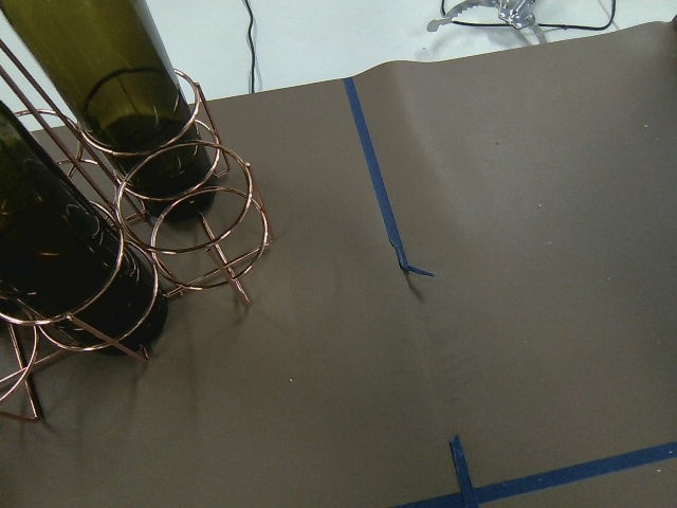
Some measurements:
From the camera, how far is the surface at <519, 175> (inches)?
17.8 inches
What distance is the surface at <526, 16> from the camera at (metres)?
0.668 metres
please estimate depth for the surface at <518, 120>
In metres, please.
0.479 metres
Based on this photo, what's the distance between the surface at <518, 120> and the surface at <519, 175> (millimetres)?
65 millimetres
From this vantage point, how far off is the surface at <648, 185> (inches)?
17.4 inches
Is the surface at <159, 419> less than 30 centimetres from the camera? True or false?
false
